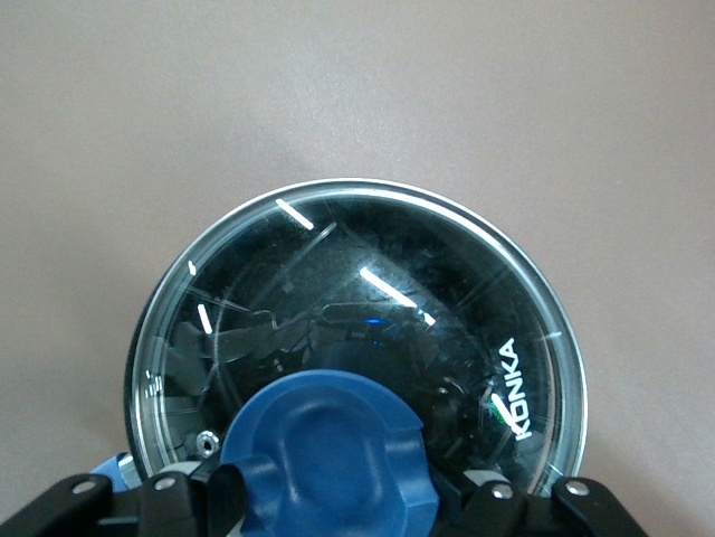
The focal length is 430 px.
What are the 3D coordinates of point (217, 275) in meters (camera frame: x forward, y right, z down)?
(0.171, -0.057, 0.001)

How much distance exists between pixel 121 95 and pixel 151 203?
62mm

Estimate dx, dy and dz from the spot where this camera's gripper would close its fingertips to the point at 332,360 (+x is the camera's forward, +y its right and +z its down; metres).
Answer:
(0.002, -0.001, -0.029)

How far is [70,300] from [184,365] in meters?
0.128

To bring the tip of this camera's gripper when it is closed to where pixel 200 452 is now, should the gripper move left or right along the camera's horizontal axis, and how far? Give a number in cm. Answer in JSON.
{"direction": "left", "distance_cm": 5.4}

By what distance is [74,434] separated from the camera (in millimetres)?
256

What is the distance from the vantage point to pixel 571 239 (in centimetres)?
25.4

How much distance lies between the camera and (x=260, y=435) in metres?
0.125

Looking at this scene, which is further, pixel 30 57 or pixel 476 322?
pixel 30 57

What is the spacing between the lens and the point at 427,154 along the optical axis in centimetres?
24.9

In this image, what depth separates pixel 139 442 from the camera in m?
0.172

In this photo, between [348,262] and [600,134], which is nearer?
[348,262]

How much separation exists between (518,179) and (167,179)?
0.203 metres

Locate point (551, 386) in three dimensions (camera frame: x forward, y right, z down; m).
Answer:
(0.161, 0.071, 0.042)

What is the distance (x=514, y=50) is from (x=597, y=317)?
163 millimetres

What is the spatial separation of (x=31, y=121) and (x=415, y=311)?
243 mm

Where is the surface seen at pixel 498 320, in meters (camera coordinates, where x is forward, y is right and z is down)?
(0.164, 0.052, 0.018)

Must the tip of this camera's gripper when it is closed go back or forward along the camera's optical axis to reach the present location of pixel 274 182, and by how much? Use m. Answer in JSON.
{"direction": "forward", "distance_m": 0.084}

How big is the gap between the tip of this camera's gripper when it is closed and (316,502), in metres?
0.041

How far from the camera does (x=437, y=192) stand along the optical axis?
0.821 feet

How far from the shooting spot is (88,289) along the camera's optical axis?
250 millimetres

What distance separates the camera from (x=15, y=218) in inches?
9.70

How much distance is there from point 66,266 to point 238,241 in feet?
0.481

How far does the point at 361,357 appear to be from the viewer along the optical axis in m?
0.165

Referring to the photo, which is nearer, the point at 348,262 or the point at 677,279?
the point at 348,262
